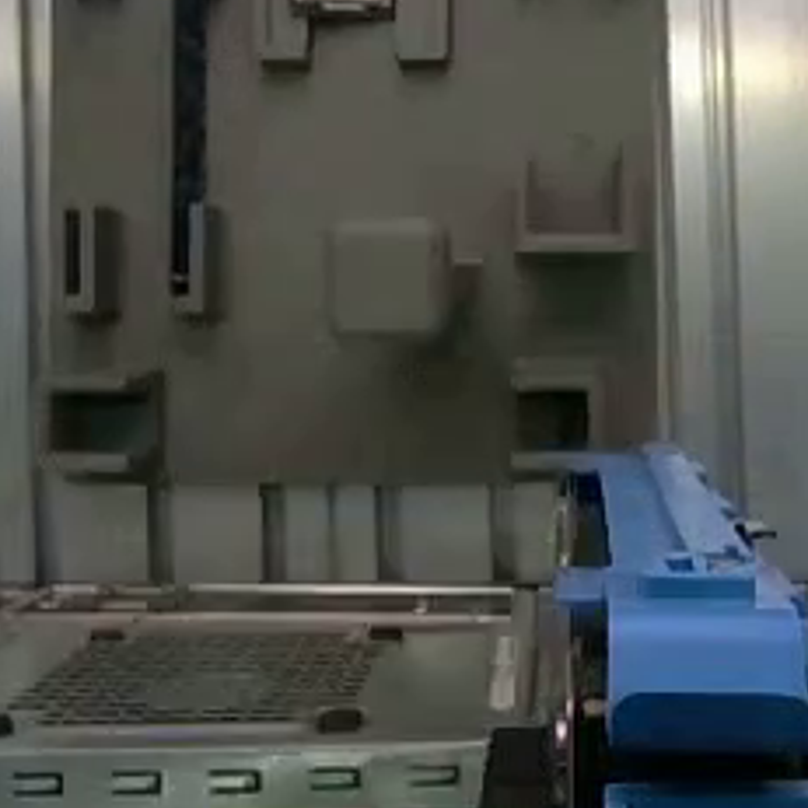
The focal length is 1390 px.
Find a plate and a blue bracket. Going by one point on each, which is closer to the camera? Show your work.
Plate: at (355, 155), depth ≈ 47.7 cm
Blue bracket: at (683, 631), depth ≈ 12.2 cm
Compare the depths: 12.2 < 47.7
Answer: blue bracket
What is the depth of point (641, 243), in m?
0.481
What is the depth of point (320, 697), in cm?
34.4
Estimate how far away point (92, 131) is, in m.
0.478
